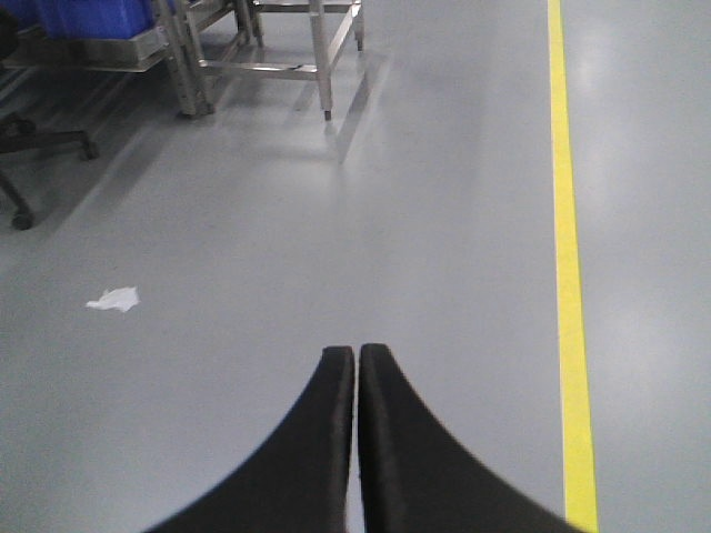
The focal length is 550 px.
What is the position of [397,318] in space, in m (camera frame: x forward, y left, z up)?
(1.362, -0.104, -0.174)

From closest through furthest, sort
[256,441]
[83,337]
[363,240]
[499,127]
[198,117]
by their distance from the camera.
1. [256,441]
2. [83,337]
3. [363,240]
4. [499,127]
5. [198,117]

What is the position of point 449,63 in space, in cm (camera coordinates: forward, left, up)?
(229.4, -39.1, 76.7)

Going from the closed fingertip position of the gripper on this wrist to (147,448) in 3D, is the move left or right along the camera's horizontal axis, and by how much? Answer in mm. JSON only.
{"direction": "left", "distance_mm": 435}

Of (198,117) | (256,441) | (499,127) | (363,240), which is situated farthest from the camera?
(198,117)

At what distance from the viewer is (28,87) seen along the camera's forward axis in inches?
94.13

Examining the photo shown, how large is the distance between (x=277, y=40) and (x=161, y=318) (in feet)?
5.42

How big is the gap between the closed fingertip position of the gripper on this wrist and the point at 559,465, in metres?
1.11

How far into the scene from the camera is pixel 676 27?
239.8 centimetres

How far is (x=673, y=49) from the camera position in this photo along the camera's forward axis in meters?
2.25

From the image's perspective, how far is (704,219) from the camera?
5.060 feet

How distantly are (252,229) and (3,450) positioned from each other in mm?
801

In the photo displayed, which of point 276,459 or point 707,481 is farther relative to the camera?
point 707,481

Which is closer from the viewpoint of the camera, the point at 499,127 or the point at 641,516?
the point at 641,516

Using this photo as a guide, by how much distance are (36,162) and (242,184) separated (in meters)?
0.79

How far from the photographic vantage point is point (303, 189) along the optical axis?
5.753 feet

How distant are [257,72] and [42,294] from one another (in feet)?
3.35

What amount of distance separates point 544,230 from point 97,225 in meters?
1.33

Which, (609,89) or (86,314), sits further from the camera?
(609,89)

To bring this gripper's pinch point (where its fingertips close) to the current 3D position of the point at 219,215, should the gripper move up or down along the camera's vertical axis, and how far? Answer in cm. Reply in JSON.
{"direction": "up", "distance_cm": 12.9}

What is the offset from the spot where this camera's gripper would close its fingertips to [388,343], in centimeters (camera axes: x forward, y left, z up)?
(118.5, -7.9, -19.8)

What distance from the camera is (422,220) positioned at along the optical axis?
1614 mm

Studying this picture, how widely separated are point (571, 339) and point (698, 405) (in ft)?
0.90

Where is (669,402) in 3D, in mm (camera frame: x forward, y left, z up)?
(1161, -658, -324)

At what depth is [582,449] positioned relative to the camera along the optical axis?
1.10m

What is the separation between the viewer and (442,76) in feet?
7.29

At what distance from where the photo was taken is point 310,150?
6.258 ft
